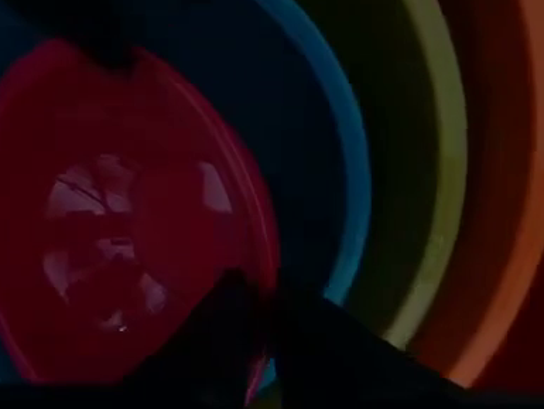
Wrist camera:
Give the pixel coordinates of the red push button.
no red push button in this image
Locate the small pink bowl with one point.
(115, 231)
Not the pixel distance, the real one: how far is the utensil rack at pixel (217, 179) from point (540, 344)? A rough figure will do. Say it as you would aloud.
not visible
